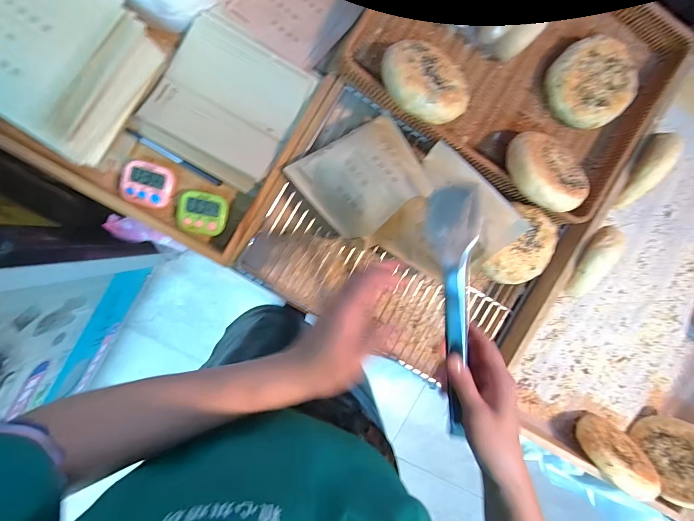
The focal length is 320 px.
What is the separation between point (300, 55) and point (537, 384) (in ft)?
2.118

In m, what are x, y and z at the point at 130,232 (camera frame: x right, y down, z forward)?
(-0.562, -0.072, 0.830)

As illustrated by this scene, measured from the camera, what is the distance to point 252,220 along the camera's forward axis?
0.446m

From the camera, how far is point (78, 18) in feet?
1.176

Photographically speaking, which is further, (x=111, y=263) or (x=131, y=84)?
(x=111, y=263)

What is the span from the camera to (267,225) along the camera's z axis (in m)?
0.452

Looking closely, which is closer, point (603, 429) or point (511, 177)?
point (511, 177)

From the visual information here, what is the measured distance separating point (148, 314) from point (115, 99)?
1101mm

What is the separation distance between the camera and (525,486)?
29.1 centimetres

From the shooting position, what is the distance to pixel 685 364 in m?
0.587

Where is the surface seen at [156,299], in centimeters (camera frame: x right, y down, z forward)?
(-75.8, 15.4, 127.5)

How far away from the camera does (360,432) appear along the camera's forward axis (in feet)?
1.293

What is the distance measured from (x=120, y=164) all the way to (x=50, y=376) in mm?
739

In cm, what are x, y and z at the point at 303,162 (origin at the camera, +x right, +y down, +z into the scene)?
(-5.9, -13.3, 43.2)

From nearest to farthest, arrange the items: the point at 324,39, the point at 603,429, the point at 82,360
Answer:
the point at 324,39 < the point at 603,429 < the point at 82,360

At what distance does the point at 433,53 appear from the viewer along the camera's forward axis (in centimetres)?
41.3

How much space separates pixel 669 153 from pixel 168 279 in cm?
143.8

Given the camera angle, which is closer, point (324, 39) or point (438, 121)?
point (438, 121)

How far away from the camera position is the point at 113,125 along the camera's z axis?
402mm

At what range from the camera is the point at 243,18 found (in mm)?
452

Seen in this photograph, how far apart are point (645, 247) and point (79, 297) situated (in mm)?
1208

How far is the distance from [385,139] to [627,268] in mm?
505

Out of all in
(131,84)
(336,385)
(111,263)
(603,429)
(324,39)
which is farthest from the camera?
(111,263)
